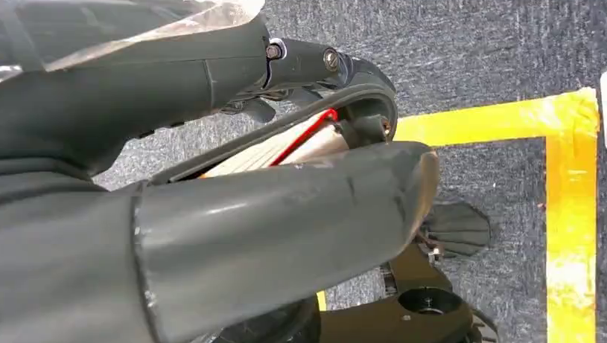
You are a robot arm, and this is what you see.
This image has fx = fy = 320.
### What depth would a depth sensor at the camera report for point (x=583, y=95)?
46.2cm

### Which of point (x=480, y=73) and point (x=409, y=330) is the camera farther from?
point (x=480, y=73)

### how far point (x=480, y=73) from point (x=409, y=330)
48.9cm

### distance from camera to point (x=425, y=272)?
32.7cm

